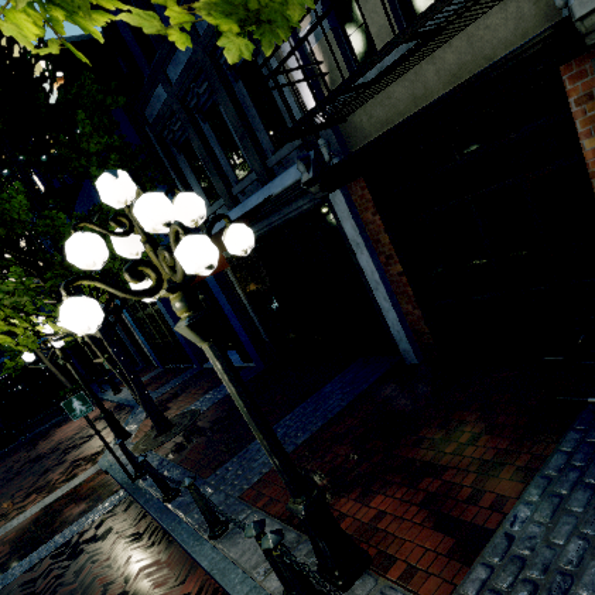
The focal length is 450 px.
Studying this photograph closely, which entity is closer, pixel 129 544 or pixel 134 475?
pixel 129 544

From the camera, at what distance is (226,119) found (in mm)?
9179

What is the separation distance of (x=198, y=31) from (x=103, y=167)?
10.3 ft

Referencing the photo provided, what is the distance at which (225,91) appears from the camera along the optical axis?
8.56m

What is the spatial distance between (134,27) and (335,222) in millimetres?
6504

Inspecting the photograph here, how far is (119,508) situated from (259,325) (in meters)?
5.46

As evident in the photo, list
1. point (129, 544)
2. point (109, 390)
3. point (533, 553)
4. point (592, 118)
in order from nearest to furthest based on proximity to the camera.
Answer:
point (533, 553) < point (592, 118) < point (129, 544) < point (109, 390)

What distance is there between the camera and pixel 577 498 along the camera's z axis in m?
3.23

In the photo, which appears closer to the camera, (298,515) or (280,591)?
(298,515)

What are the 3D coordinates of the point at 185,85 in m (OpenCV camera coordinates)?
(-2.02, -3.89, 9.46)

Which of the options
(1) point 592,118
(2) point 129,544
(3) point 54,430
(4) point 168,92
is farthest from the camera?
(3) point 54,430

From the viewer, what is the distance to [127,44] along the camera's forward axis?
1135cm

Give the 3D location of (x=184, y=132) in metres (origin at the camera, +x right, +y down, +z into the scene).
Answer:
(-2.30, -3.38, 10.47)

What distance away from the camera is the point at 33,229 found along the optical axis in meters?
8.68

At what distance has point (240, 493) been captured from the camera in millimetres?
6142

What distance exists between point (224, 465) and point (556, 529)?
214 inches

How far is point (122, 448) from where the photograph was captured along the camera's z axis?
28.7 ft

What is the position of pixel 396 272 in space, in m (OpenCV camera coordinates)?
(1.58, -0.37, 7.10)

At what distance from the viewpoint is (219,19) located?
5.83 feet

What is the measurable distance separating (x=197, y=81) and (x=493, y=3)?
603 centimetres

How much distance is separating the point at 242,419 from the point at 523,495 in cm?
648

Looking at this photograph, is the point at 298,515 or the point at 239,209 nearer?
the point at 298,515

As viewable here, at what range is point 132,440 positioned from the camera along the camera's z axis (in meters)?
11.9
